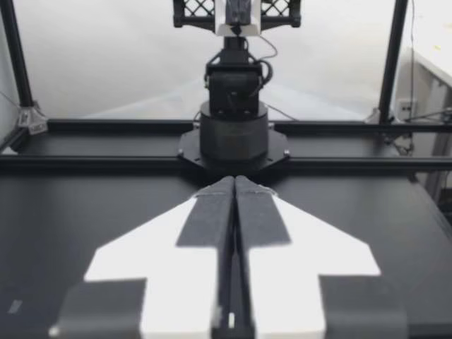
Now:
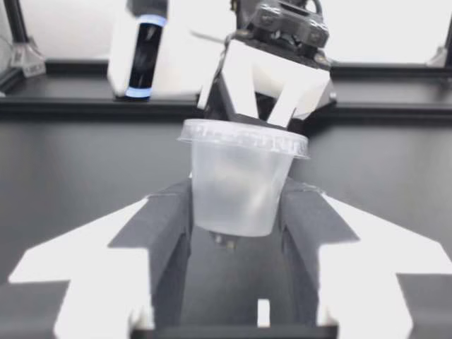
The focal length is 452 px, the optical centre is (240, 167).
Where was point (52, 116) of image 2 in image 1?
[59, 171]
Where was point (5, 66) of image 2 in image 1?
[13, 126]
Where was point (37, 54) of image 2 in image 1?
[40, 115]
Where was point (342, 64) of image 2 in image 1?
[298, 123]
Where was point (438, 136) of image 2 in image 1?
[369, 184]
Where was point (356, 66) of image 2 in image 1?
[309, 124]
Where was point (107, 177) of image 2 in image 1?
[110, 223]
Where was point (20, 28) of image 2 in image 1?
[27, 94]
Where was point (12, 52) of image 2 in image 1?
[19, 114]
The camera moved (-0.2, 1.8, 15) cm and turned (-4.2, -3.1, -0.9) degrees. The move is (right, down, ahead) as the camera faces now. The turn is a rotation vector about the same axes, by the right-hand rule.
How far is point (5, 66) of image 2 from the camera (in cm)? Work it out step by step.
Same point in image 1: (13, 126)
Lens distortion: small
With the camera's turn undone = (13, 126) rotated by (4.2, 3.1, 0.9) degrees = (42, 90)
Shift in x = 42 - 5 = 37 px
Pixels from centre = 42 - 240 = -198 px
Depth = (focal length * move right - pixels from centre * move ahead) / shift = (452 * (-0.2) - (-198) * 15) / 37 = (-90.4 - (-2970)) / 37 = 2879.6 / 37 = 77.8 cm
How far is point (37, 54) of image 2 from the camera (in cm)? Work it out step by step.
Same point in image 1: (40, 115)
Lens distortion: small
With the camera's turn undone = (40, 115) rotated by (4.2, 3.1, 0.9) degrees = (68, 80)
Shift in x = 68 - 37 = 31 px
Pixels from centre = 68 - 240 = -172 px
Depth = (focal length * move right - pixels from centre * move ahead) / shift = (452 * (-0.2) - (-172) * 15) / 31 = (-90.4 - (-2580)) / 31 = 2489.6 / 31 = 80.3 cm
